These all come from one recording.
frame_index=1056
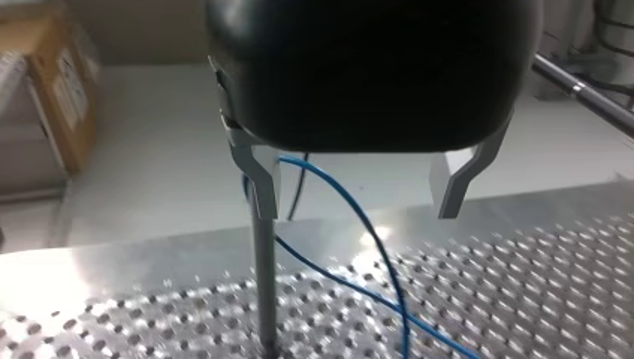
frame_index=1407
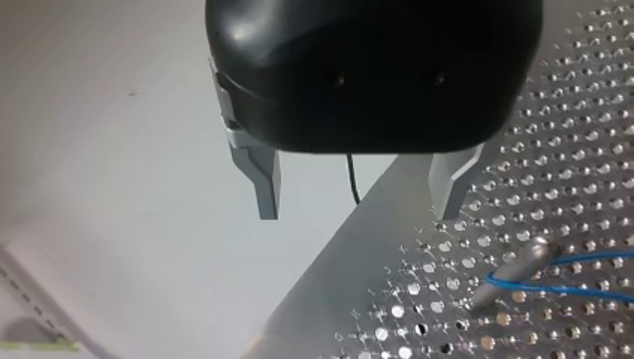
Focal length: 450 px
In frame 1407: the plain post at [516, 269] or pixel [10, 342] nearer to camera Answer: the plain post at [516, 269]
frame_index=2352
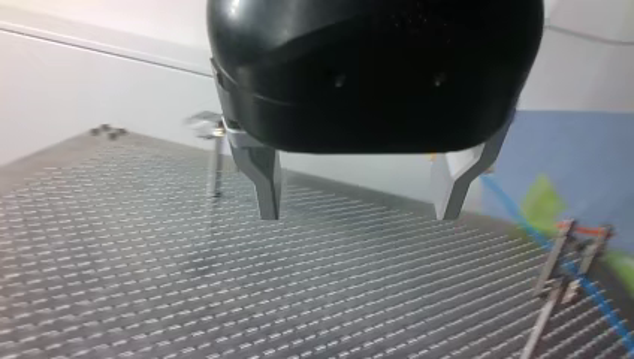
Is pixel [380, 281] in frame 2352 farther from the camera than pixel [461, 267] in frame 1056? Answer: yes
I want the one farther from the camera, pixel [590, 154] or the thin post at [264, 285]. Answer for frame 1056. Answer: pixel [590, 154]
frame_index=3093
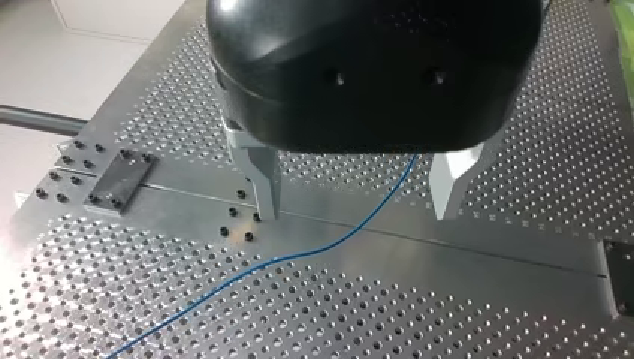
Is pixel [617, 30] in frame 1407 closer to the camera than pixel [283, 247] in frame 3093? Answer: yes
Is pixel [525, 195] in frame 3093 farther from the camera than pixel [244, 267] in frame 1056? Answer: yes
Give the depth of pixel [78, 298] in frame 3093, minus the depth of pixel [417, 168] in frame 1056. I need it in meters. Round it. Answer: -1.2 m
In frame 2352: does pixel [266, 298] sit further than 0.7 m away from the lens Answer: no
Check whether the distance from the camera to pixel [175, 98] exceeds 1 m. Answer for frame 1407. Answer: no
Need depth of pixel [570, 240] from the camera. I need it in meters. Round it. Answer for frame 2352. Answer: approx. 0.3 m
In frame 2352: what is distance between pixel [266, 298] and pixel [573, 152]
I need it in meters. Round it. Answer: approx. 0.6 m
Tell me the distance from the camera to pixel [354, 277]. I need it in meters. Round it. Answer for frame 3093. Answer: approx. 0.5 m
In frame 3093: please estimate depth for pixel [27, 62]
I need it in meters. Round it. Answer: approx. 1.9 m
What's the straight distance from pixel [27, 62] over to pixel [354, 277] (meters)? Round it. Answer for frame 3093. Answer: approx. 1.9 m
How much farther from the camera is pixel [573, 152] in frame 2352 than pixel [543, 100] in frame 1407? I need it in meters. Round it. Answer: 0.4 m
